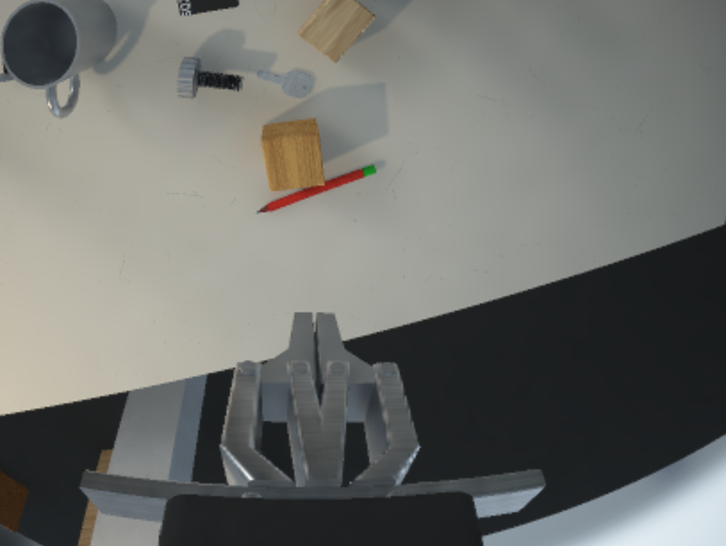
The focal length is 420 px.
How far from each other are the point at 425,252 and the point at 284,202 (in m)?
0.18

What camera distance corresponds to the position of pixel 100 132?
13.90 inches

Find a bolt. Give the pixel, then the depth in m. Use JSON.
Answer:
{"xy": [202, 79], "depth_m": 0.326}

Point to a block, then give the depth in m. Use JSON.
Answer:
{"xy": [336, 24], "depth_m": 0.305}

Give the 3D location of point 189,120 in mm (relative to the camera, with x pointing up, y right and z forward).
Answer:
(151, -162, 368)

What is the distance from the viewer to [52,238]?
1.345ft

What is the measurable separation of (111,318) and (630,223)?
0.74 metres

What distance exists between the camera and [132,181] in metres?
0.39

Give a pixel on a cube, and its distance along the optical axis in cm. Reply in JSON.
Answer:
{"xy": [293, 154], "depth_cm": 35.8}

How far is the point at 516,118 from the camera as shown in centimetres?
41.8

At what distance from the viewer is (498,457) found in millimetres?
2377

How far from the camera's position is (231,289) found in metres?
0.50

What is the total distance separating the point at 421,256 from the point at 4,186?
510mm

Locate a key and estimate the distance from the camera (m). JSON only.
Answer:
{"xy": [289, 82], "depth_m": 0.362}

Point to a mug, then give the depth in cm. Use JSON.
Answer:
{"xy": [52, 43], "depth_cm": 28.2}

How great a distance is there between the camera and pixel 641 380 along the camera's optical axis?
6.995ft

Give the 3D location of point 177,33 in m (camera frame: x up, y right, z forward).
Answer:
(0.222, -0.157, 0.315)

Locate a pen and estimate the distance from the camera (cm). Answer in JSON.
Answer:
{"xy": [318, 190], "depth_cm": 42.8}

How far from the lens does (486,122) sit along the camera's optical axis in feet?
1.37
